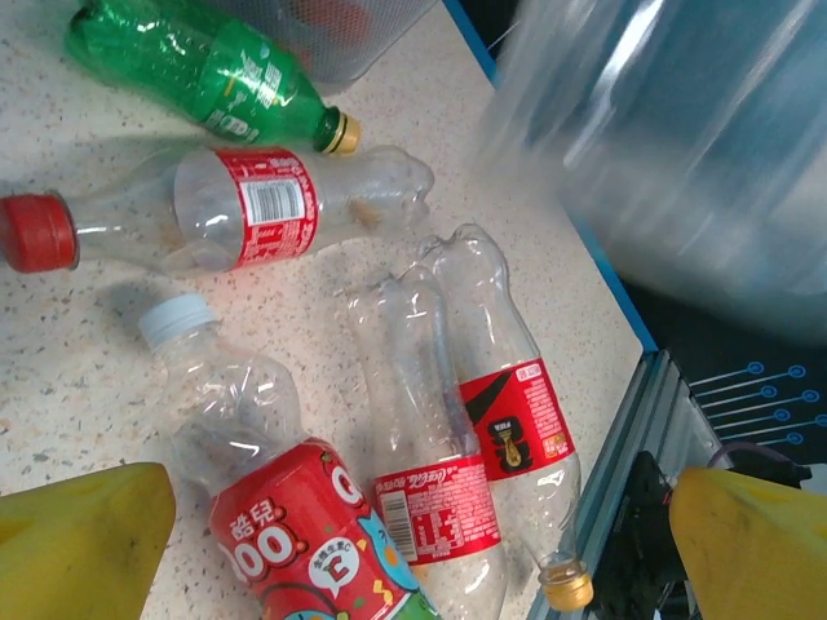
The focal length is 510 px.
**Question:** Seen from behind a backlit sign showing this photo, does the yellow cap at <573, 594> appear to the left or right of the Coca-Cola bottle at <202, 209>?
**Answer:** Left

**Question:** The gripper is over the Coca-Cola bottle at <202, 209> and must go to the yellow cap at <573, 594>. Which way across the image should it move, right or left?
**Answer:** Right

